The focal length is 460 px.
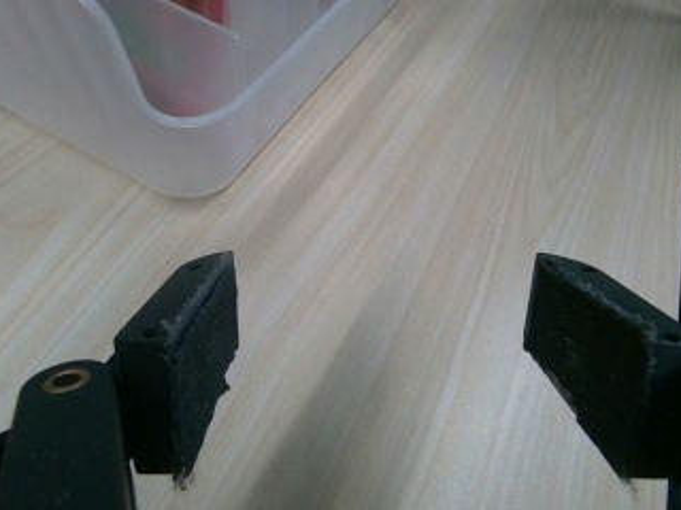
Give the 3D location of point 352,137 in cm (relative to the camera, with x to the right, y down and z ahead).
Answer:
(0.6, -5.6, 21.9)

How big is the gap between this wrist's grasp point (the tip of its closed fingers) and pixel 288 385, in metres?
0.06

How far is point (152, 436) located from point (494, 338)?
0.14 meters

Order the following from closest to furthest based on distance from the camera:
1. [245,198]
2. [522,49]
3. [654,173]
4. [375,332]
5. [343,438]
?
[343,438] → [375,332] → [245,198] → [654,173] → [522,49]

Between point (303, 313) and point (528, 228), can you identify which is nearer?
point (303, 313)

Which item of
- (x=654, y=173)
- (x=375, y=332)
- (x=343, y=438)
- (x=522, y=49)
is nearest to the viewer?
(x=343, y=438)

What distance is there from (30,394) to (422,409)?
4.87 inches

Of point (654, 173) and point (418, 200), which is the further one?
point (654, 173)

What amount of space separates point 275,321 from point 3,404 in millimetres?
86

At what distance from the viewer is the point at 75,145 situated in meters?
0.19

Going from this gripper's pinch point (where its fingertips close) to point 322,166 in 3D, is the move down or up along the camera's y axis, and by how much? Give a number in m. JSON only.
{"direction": "up", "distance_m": 0.047}

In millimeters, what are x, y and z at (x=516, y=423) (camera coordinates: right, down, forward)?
(62, 59, 161)

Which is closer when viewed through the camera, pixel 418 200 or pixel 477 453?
pixel 477 453

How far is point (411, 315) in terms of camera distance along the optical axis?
0.577 ft

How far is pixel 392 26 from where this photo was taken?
0.27 meters

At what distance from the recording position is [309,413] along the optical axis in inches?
6.00

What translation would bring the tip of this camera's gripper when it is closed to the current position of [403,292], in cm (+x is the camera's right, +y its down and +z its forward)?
(1.4, 0.7, 6.7)

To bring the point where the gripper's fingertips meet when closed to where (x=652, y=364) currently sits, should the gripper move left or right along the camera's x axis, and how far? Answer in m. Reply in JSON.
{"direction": "right", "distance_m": 0.035}

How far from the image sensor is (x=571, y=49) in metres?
0.29

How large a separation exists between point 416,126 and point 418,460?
15.4 cm

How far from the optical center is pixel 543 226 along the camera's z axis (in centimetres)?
20.9

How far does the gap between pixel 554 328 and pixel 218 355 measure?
6.5 cm

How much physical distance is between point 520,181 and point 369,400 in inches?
5.14

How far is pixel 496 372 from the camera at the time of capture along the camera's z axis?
16.9 cm

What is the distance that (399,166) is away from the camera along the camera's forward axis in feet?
0.70

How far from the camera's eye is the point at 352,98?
23.2 cm

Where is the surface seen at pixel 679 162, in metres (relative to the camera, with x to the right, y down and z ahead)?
(0.183, -0.050, 0.246)
